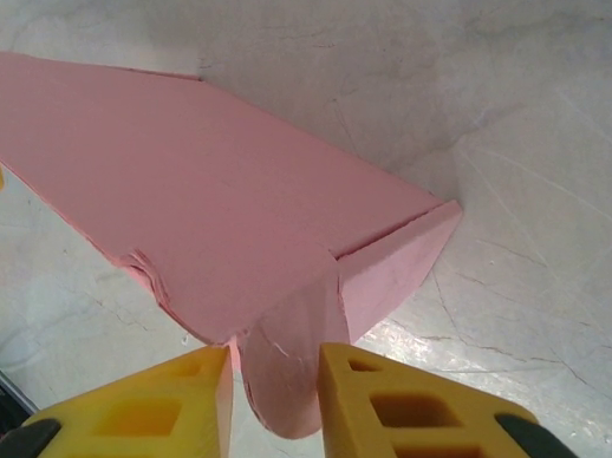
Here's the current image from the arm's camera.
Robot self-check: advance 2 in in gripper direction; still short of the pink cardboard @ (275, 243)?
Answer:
no
